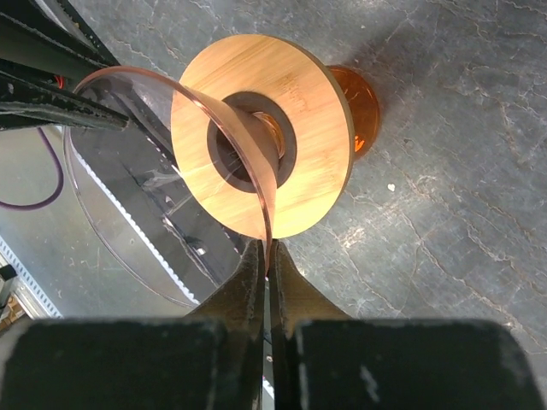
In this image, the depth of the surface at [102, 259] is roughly 0.568 m.
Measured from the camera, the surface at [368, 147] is 0.320 m away.
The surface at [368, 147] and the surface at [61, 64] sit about 0.247 m from each other.
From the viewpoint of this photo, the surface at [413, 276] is 0.348 m away.
